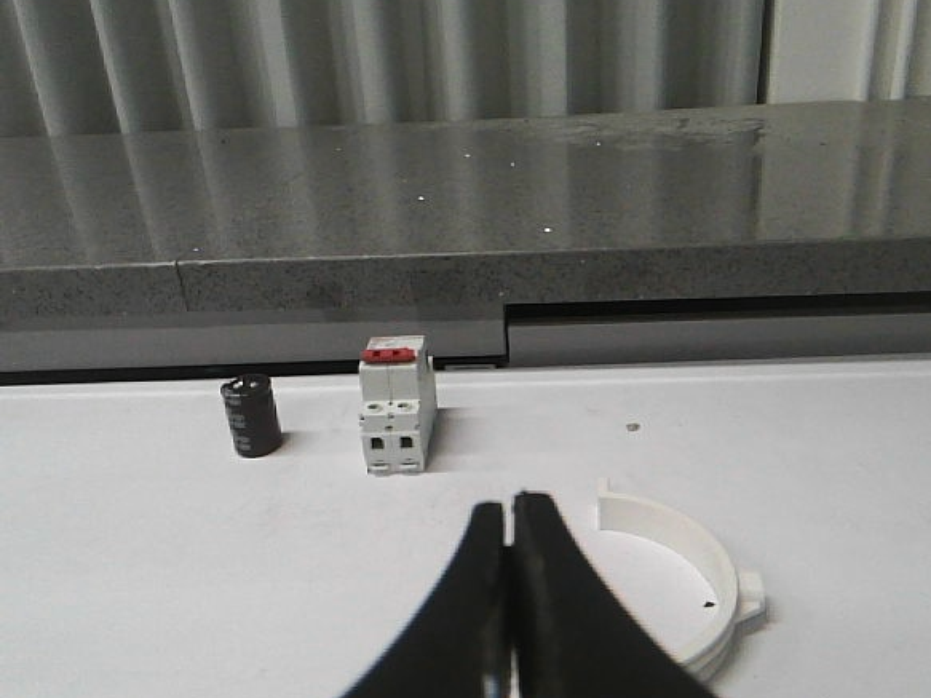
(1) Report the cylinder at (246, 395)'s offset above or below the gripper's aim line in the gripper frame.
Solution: It's 12.9 cm down.
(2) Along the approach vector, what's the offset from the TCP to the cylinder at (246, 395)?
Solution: The cylinder at (246, 395): 34.3 cm.
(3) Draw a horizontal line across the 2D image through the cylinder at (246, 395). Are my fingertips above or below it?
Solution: In the 2D image, the fingertips are below the cylinder at (246, 395).
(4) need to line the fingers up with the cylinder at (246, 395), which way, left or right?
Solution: I'd say left.
